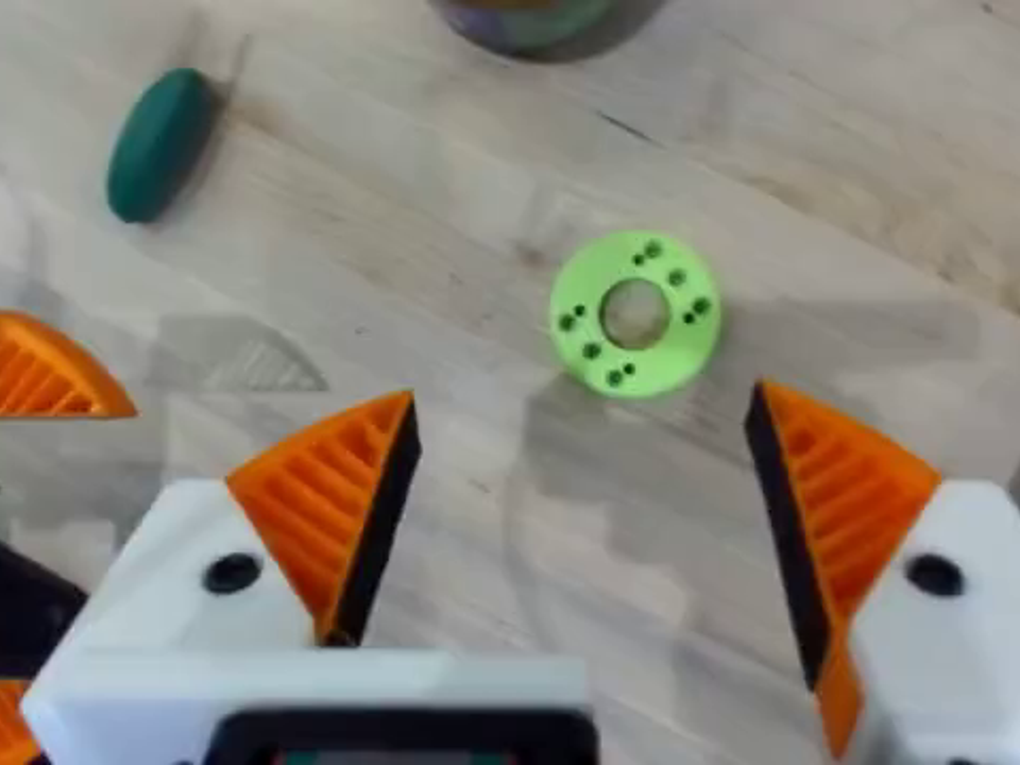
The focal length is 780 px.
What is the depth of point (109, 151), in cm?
44.9
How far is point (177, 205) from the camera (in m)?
0.446
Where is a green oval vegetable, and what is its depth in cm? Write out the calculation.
Location: (171, 124)
Edges: (123, 220), (197, 72)
Size in the image = sqrt((197 - 123)^2 + (220 - 72)^2) = 165 px
Actual size ≈ 9.1 cm
Depth = focal length * actual size / size in the image = 780 * 9.1 / 165 = 43.0 cm
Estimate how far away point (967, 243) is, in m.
0.402
